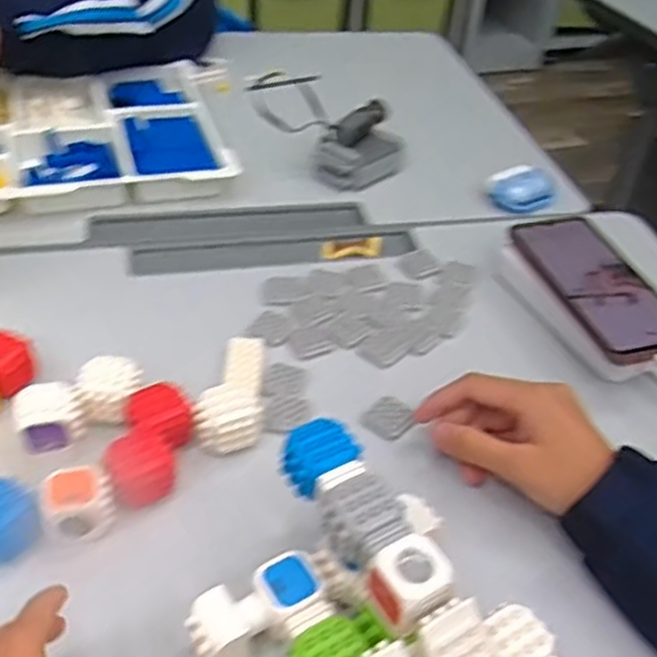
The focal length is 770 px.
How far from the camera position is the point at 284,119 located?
28.79 inches

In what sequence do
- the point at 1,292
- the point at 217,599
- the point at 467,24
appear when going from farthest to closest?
the point at 467,24, the point at 1,292, the point at 217,599

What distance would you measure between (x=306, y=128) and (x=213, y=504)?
0.42m

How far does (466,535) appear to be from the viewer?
1.502 ft

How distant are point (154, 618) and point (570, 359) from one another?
1.122 ft

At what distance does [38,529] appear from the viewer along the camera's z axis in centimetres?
41.8

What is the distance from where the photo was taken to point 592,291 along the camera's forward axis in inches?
22.23

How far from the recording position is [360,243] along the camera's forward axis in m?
0.66

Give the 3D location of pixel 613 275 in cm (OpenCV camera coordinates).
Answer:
(21.9, -4.1, 58.7)

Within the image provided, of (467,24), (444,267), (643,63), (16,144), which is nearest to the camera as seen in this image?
(444,267)

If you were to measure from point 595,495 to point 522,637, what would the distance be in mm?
93

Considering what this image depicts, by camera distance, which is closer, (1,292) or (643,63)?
(1,292)

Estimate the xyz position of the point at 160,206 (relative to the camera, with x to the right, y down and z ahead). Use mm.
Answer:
(-151, -110, 697)

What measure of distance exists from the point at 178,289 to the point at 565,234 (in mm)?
311

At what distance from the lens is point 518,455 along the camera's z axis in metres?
0.44

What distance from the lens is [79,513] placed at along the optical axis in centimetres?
41.4

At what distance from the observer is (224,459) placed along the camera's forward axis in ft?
1.57

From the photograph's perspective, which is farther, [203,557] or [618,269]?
[618,269]

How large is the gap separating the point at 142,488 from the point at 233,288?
0.674 ft

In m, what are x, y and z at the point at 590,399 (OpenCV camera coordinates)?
(0.190, 0.051, 0.551)

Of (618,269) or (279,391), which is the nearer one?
(279,391)

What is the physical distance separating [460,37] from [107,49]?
1999 mm

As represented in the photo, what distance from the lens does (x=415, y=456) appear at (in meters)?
0.49
